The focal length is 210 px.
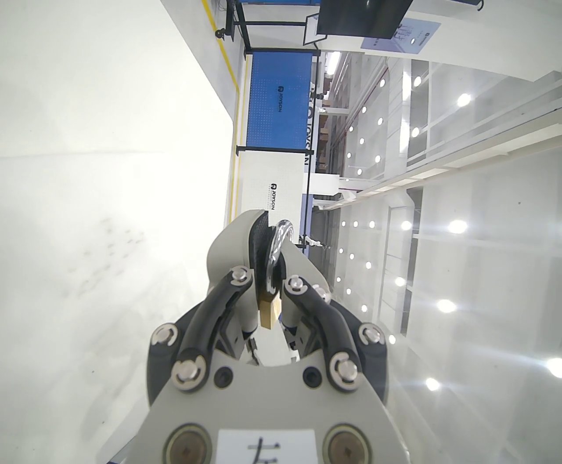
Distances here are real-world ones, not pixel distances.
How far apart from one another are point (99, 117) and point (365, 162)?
8.421 meters

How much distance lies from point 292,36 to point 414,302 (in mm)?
6749

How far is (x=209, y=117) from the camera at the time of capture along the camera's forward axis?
46.5cm

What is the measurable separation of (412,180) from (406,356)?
16.939 ft

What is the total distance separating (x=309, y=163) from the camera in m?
3.406

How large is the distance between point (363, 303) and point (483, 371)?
4016 millimetres

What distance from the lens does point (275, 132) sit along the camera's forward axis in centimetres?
341.4

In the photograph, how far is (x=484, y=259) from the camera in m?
4.206

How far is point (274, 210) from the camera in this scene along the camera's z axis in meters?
3.478

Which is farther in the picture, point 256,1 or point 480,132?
point 480,132

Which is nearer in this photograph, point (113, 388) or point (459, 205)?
point (113, 388)

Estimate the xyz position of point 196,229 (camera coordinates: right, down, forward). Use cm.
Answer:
(-17.4, -0.7, 48.1)

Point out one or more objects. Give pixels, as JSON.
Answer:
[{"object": "silver shackle", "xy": [278, 239]}]

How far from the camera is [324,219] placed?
9459 mm

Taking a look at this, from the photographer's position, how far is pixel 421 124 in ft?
17.583

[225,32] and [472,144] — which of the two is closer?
[225,32]

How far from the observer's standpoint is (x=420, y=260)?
18.968 ft

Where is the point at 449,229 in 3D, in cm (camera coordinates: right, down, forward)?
(442.3, -7.8, 504.6)
